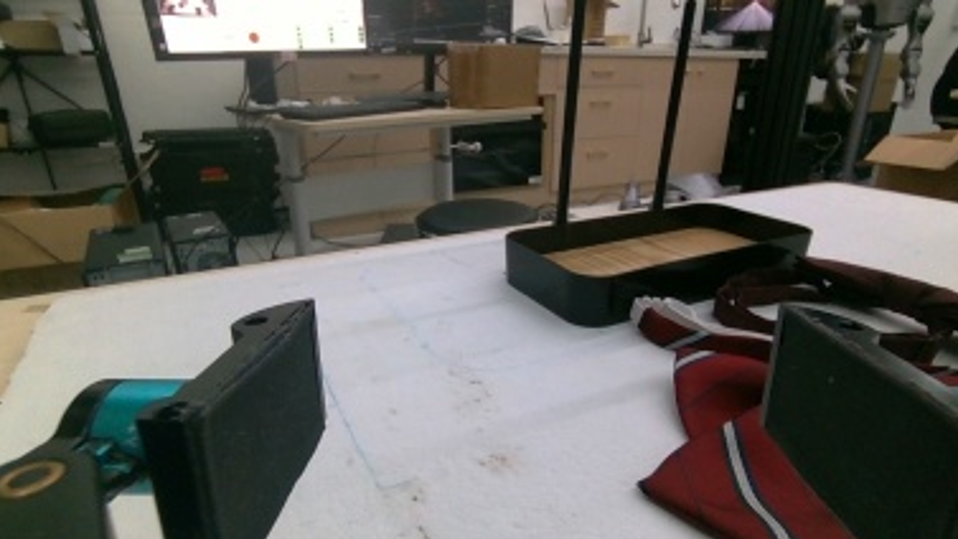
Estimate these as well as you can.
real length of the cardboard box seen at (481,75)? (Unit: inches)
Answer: Approximately 10.3 inches.
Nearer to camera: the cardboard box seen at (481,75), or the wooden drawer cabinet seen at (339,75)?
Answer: The nearer one is the cardboard box.
